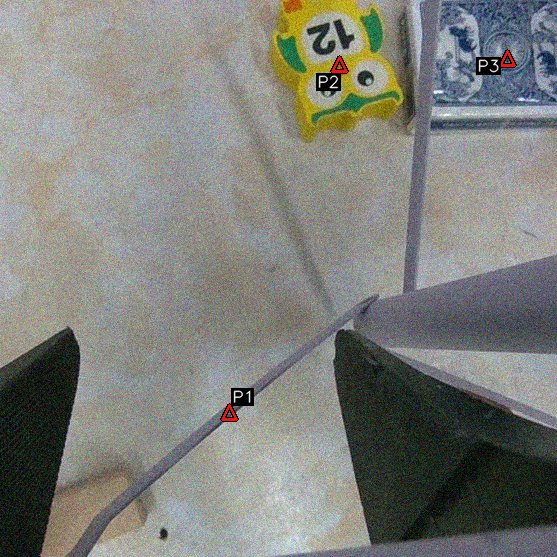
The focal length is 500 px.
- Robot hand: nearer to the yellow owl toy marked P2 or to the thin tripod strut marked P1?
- The thin tripod strut
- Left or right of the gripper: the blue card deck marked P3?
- Right
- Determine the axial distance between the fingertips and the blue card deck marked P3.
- 0.154m
